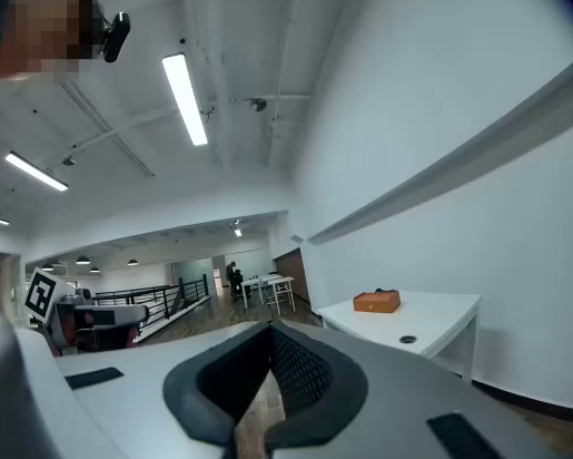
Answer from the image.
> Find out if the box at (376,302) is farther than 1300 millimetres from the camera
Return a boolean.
False
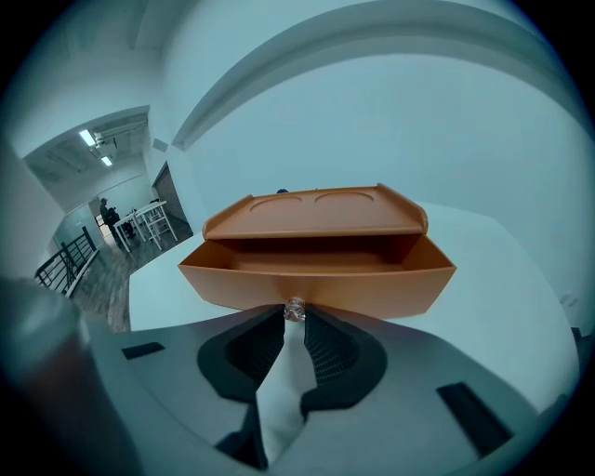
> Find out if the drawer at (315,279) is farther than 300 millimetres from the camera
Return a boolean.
False
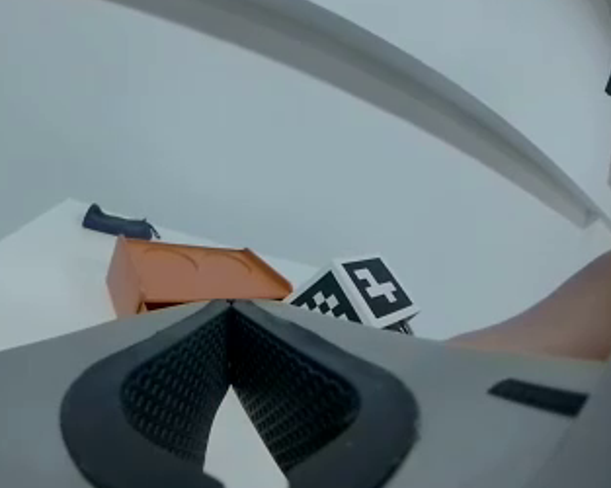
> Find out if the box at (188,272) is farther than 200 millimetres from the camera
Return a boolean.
True
